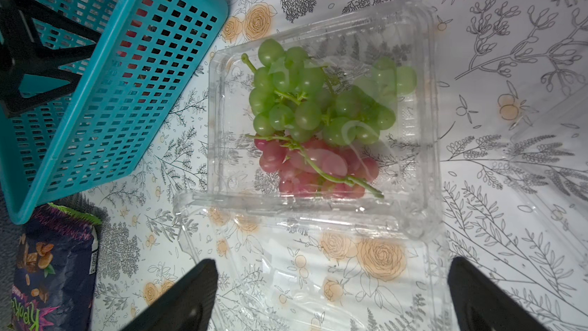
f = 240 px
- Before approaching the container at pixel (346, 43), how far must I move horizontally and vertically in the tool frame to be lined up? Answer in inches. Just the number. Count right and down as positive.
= (0.6, -2.4)
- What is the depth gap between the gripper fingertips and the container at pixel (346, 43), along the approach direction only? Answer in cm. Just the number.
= 16.9
